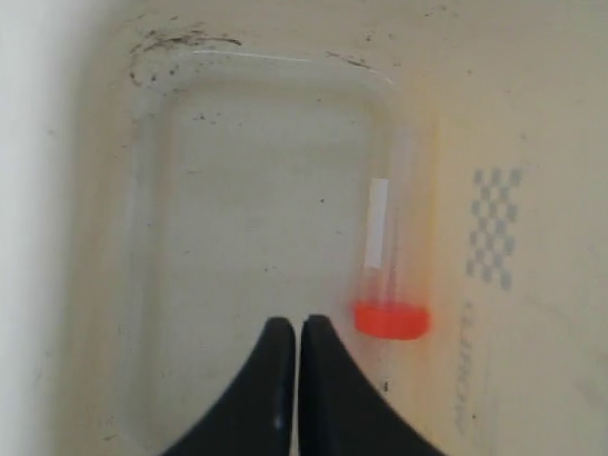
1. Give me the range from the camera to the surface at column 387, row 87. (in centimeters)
27.4 centimeters
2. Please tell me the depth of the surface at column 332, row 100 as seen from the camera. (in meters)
0.272 meters
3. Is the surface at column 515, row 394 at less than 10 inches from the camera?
Yes
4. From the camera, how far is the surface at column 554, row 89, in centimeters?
17.3 centimeters
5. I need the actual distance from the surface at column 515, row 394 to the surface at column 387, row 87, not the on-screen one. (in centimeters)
15.4 centimeters
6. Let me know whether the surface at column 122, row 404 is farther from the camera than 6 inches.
Yes
